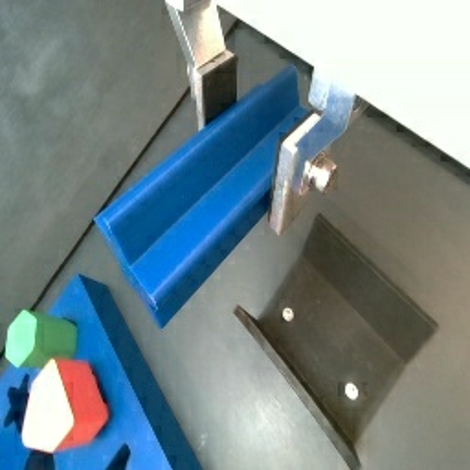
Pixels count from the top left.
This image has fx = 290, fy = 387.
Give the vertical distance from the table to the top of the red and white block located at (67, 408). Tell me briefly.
It reaches 101 mm.
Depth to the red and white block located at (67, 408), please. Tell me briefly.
Somewhere near 239 mm.
